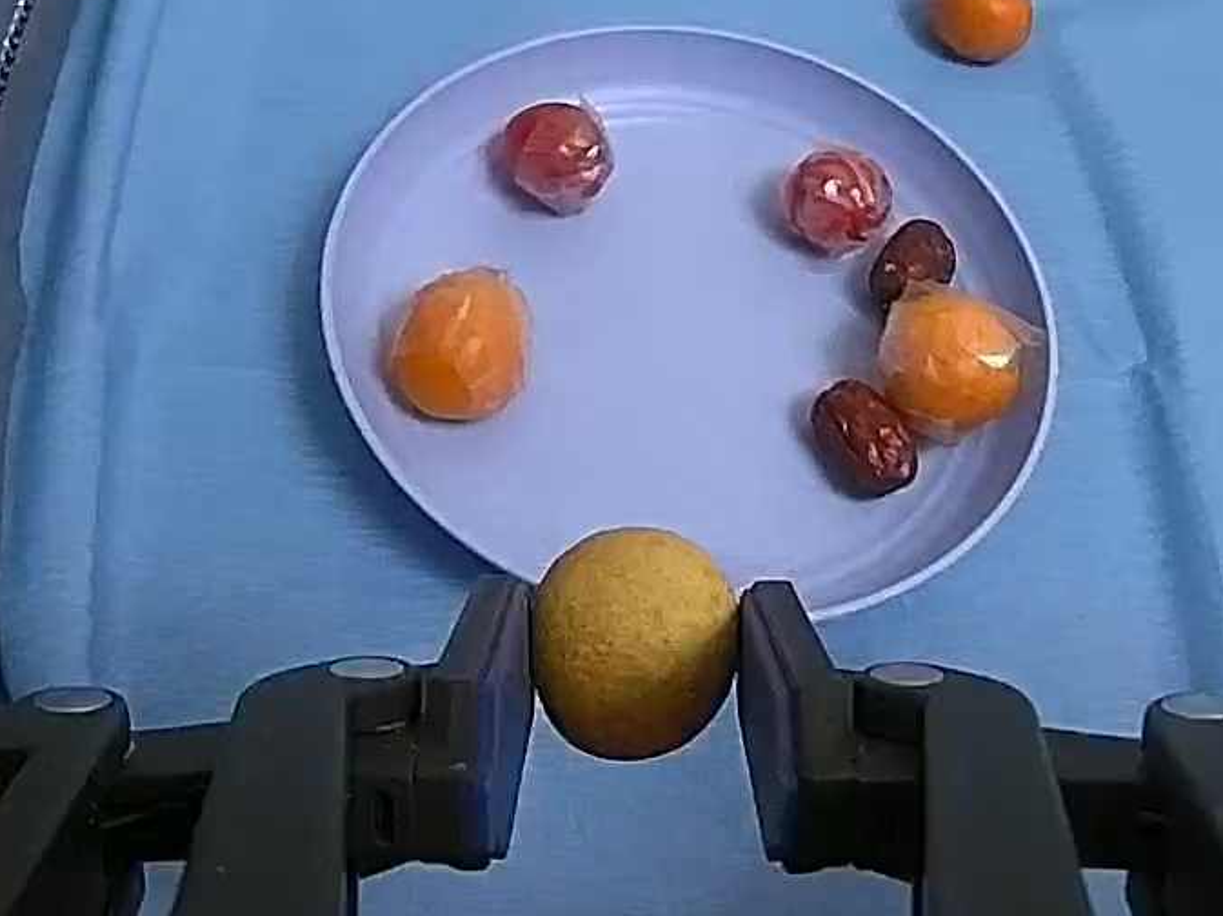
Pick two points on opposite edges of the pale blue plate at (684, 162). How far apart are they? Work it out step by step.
Actual size ≈ 20.3 cm
Opposite edges: (322, 262), (1062, 367)
Size in pixels = sqrt((1062 - 322)^2 + (367 - 262)^2) = 747 px
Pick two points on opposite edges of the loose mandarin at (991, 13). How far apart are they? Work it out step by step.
Actual size ≈ 4.1 cm
Opposite edges: (922, 13), (1034, 13)
Size in pixels = 1034 - 922 = 112 px
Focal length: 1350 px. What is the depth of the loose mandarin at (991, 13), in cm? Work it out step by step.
Distance from the camera = focal length * actual size / size in pixels = 1350 * 4.1 / 112 = 49.4 cm
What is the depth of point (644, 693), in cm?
13.0
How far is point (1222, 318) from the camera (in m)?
0.408
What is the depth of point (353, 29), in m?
0.440
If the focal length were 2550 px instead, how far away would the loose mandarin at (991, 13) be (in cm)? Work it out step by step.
Distance from the camera = focal length * actual size / size in pixels = 2550 * 4.1 / 112 = 93.3 cm
